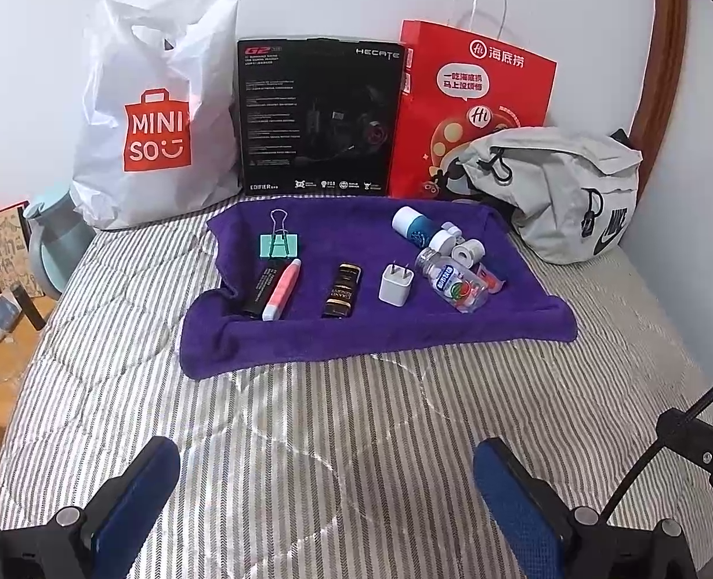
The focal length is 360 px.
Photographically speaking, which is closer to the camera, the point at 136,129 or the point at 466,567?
the point at 466,567

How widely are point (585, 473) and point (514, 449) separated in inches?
3.08

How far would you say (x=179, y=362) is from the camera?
262 millimetres

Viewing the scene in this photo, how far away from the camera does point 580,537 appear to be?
5.5 cm

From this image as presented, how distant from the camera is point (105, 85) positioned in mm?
304

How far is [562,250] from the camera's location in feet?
1.44

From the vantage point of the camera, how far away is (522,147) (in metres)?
0.39

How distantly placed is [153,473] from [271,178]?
1.524 feet

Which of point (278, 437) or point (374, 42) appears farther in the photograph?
point (374, 42)

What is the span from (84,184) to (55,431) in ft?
1.11

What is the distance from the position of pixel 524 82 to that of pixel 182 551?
642 millimetres

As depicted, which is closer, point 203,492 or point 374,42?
point 203,492

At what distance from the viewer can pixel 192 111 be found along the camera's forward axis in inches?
13.53

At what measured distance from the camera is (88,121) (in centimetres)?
32.6

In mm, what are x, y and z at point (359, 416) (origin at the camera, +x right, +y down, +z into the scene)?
(3, 98, 264)

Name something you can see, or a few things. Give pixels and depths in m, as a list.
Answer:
- bed (333, 458): 0.236 m
- clip (279, 245): 0.386 m
- purple towel (373, 330): 0.293 m

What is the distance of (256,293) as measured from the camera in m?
0.33

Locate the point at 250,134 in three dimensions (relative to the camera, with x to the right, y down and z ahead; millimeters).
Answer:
(-137, -214, 436)
